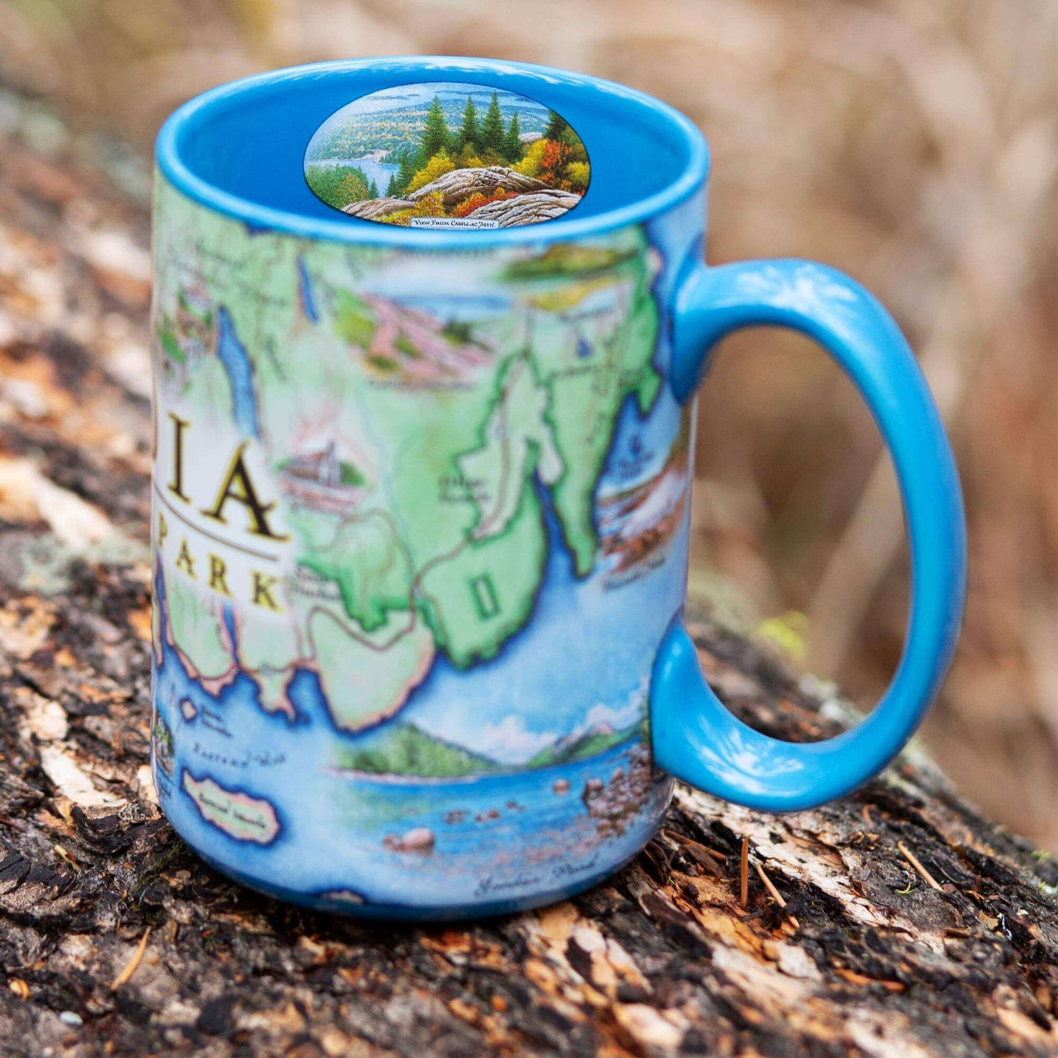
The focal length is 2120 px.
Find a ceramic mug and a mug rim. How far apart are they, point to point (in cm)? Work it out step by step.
Ceramic mug: pixel (469, 484), depth ≈ 31.7 cm
Mug rim: pixel (408, 234), depth ≈ 30.7 cm
Gap in the image plane ≈ 3.7 cm
Depth gap = 31.7 - 30.7 = 1.0 cm
Straight-line distance = √(gap in the image plane² + depth gap²) = √(3.7² + 1.0²) = 3.8 cm
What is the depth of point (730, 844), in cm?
39.3
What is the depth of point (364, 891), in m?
0.34
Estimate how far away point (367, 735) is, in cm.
33.2
